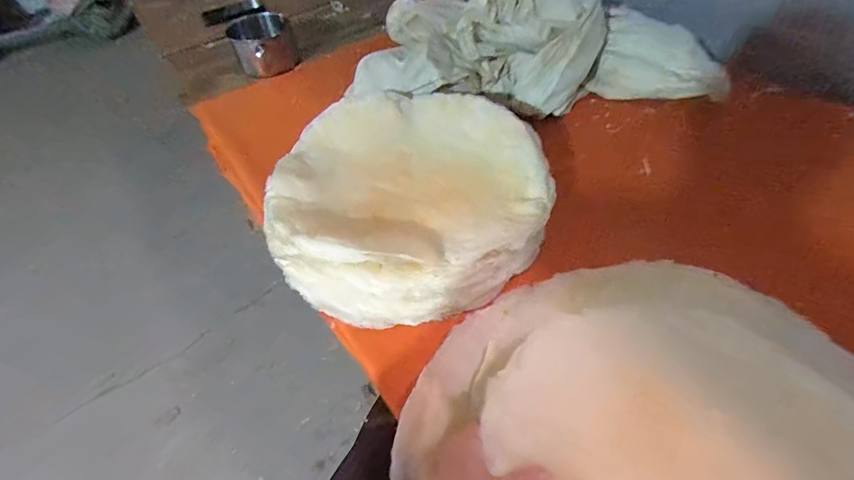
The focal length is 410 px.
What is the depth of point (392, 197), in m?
0.53
